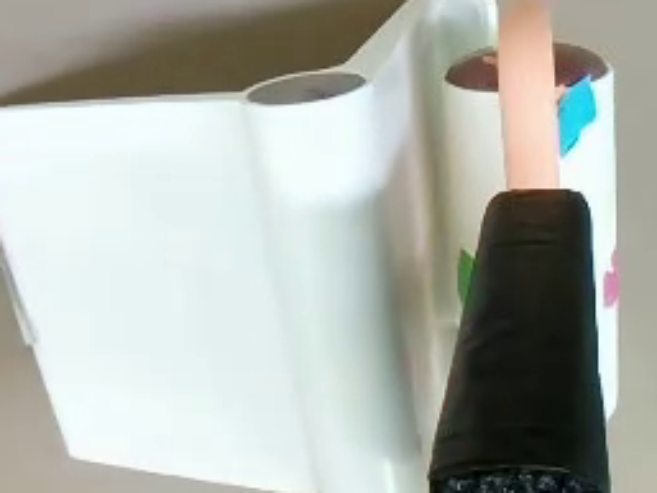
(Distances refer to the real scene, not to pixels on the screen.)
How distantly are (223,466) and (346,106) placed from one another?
109 mm

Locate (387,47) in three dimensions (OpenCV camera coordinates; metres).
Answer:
(0.012, -0.042, 0.192)

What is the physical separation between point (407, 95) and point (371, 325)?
0.048 meters

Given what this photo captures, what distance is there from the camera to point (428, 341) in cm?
19.9

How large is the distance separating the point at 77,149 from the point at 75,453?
0.094 m

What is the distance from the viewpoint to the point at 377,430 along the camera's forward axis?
0.190m

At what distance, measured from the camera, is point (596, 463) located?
0.094 metres

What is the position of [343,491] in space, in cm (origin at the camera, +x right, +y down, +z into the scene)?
(0.3, 5.3, 19.7)

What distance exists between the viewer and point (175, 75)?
0.239 m

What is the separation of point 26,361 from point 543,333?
0.174 meters

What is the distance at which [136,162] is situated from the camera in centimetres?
20.3

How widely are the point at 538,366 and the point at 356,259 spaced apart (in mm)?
69

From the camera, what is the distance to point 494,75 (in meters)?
0.184

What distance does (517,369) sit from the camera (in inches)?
4.28

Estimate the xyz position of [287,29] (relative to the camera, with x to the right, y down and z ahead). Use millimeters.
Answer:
(-12, -59, 248)

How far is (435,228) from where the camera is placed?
0.681 feet

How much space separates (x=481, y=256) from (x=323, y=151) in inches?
1.57

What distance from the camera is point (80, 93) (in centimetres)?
23.1
